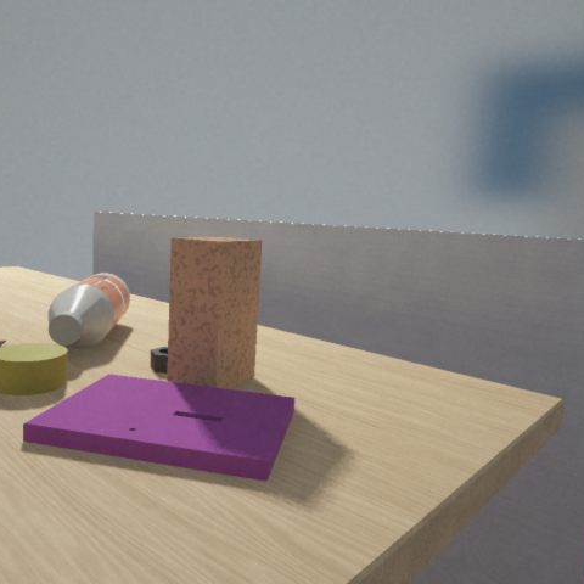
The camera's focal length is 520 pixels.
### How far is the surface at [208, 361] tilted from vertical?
0 deg

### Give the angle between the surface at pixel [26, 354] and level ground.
0 deg

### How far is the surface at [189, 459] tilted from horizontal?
90 deg

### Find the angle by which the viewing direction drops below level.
8 deg

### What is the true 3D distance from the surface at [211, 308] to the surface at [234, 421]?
10.0cm

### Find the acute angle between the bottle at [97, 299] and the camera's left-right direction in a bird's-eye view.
81 deg

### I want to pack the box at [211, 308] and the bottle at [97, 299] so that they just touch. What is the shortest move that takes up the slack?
10.6cm

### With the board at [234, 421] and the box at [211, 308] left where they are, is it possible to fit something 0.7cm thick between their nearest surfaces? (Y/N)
N

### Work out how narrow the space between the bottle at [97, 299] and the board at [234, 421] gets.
7.7cm

